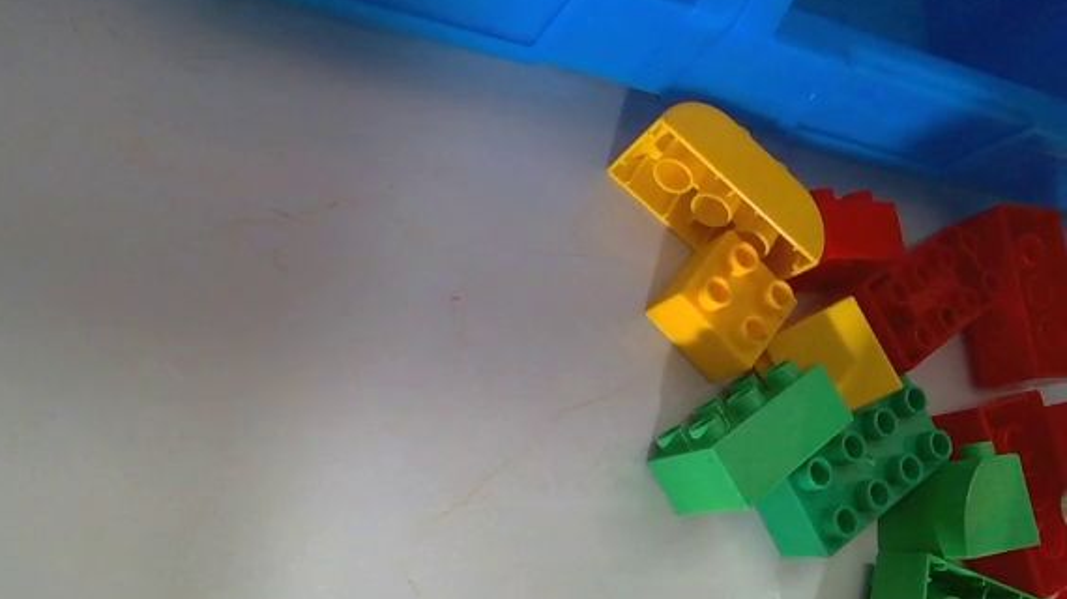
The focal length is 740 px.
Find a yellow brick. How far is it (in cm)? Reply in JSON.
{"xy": [695, 167], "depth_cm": 21.5}
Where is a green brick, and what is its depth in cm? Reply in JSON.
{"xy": [716, 463], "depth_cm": 19.1}
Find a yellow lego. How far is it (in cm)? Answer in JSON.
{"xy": [723, 304], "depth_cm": 21.0}
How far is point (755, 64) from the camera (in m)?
0.201
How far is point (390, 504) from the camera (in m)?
0.192
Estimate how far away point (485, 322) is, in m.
0.211
